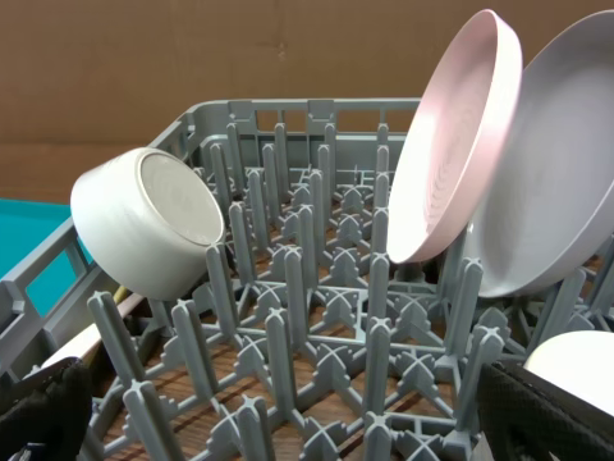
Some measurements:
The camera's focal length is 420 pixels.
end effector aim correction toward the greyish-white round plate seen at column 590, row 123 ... Right 18.3 cm; up 2.6 cm.
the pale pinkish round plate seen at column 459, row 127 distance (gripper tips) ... 30.2 cm.
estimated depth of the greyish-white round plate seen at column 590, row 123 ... 24.7 cm.
